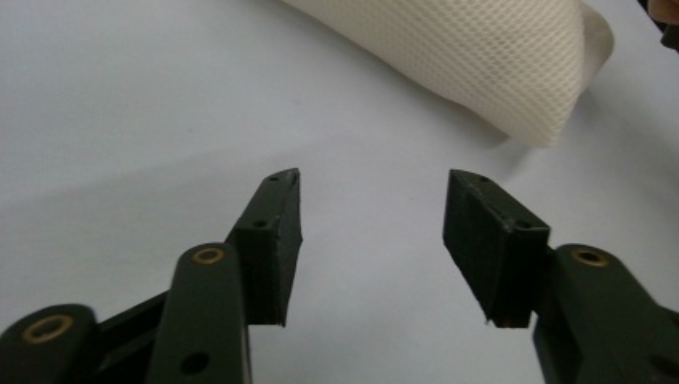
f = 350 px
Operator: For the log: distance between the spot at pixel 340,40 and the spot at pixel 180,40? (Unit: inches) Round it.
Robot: 4 inches
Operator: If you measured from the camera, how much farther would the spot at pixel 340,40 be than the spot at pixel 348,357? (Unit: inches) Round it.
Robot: 3 inches
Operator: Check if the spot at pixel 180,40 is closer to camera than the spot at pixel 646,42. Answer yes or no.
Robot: Yes
